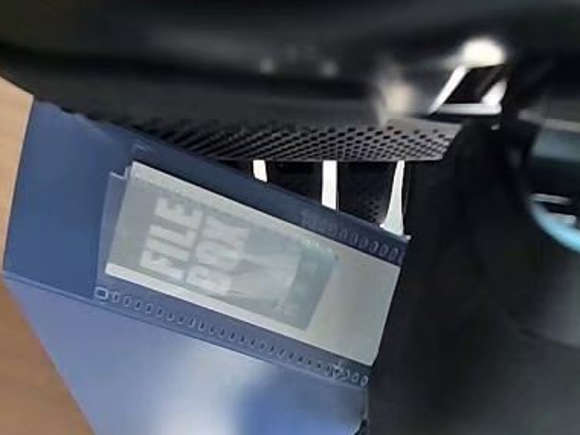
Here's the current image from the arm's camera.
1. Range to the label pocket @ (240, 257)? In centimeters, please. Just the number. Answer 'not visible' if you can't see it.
8.9
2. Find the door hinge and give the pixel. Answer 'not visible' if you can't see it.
not visible
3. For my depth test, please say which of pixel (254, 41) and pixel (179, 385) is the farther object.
pixel (179, 385)
